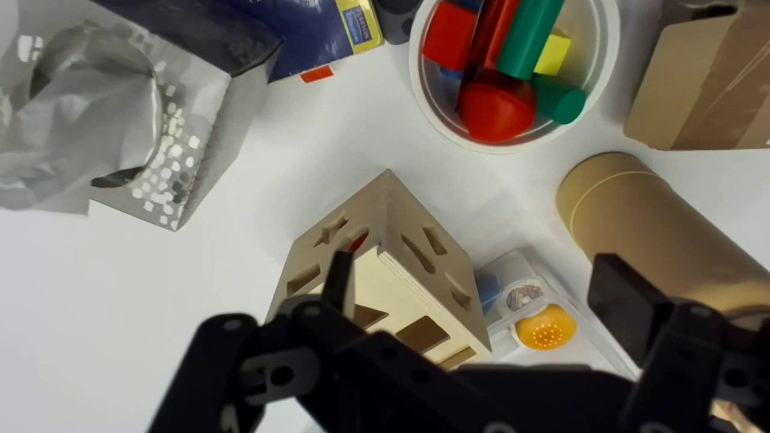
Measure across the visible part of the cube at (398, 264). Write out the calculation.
Physical span ≈ 19.1 cm
Edges: (299, 236), (475, 286)
Span in the image = √((475 - 299)² + (286 - 236)²) = 183 px
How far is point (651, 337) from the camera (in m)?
0.12
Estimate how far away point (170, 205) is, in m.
0.26
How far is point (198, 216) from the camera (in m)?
0.47
